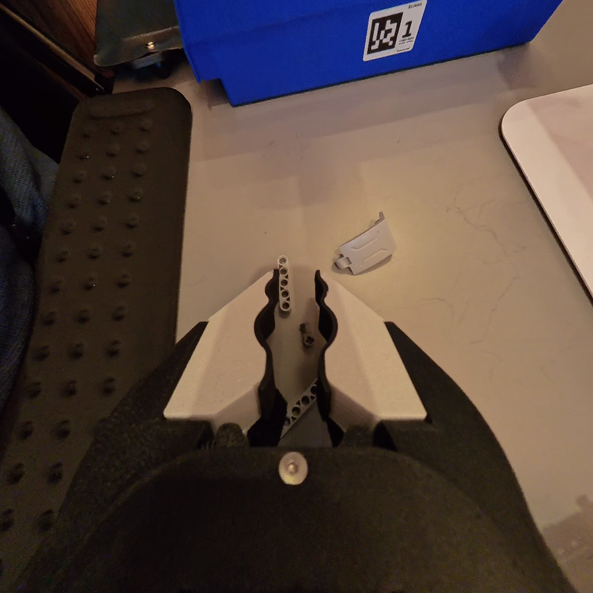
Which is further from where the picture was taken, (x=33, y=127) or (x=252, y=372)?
(x=33, y=127)

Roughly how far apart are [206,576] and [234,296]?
14.9 cm

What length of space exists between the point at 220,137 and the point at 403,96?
0.160 meters

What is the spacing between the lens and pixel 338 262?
0.169 m

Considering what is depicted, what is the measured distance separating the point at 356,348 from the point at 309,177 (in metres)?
0.162

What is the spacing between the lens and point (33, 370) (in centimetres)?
15.2

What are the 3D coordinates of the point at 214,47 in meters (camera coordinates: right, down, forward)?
(-0.058, -0.176, 0.176)

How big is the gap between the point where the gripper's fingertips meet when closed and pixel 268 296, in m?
0.046

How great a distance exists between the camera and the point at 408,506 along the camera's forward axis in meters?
0.045

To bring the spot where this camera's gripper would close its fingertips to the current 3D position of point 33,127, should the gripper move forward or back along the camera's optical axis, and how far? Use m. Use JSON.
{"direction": "forward", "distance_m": 0.084}

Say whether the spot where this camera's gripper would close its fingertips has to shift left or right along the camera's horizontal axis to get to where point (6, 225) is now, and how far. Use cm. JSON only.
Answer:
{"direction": "left", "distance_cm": 19.1}

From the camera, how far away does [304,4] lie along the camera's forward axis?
0.532 ft

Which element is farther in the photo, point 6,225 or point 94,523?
point 6,225

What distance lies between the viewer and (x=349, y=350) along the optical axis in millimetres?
81

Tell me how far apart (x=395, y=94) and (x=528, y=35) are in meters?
0.116

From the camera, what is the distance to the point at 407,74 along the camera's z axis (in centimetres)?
21.7

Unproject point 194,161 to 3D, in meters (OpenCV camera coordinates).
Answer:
(-0.087, -0.114, 0.211)

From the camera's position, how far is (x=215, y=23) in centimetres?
16.4

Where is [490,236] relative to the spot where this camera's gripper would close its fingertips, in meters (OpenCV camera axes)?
(0.134, -0.027, 0.020)

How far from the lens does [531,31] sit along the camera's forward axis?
0.666ft

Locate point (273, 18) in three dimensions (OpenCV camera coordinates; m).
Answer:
(-0.015, -0.186, 0.166)

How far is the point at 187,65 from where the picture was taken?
0.795ft

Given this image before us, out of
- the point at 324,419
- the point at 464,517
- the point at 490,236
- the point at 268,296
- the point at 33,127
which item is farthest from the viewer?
the point at 33,127

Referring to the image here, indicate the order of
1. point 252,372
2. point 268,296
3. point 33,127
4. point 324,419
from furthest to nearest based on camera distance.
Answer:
point 33,127, point 324,419, point 268,296, point 252,372

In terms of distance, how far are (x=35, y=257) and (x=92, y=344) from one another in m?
0.088

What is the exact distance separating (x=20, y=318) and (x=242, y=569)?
0.688 ft

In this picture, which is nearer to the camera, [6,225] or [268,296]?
[268,296]
